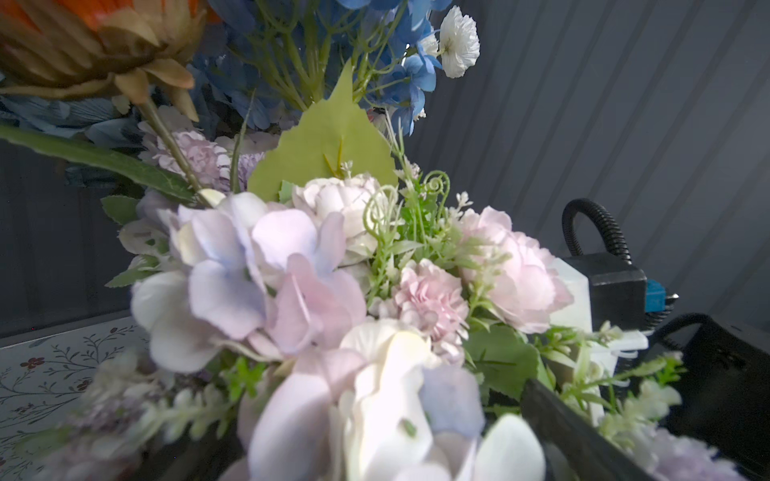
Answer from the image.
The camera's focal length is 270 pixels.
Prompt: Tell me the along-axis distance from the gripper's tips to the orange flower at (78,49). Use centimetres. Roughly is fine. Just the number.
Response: 4

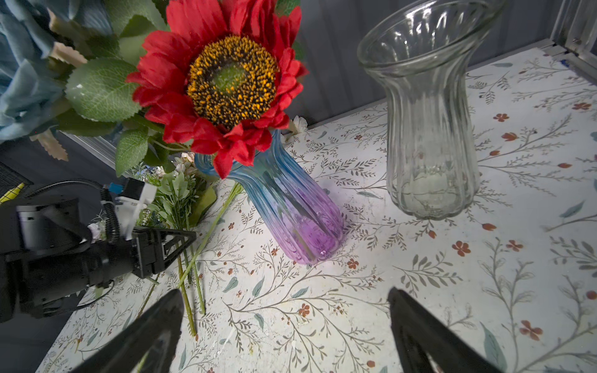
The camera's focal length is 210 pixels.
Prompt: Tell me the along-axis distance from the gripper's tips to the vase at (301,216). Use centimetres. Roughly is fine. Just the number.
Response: 15

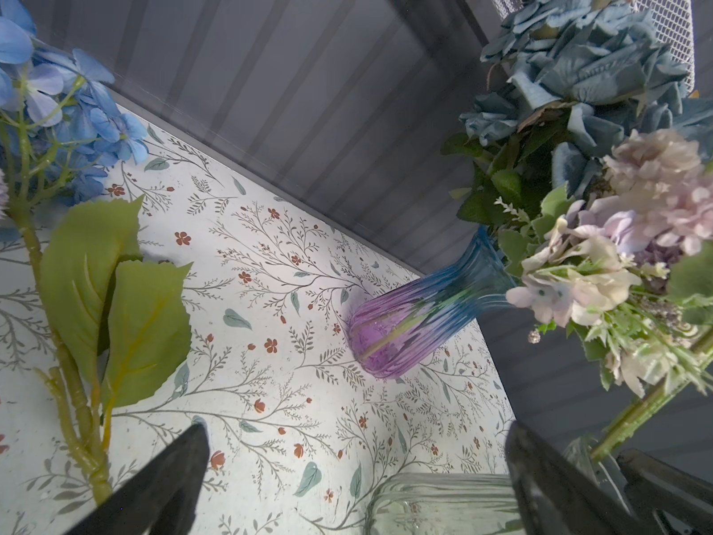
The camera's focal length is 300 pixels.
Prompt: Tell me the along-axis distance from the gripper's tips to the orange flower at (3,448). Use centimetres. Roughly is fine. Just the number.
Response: 5

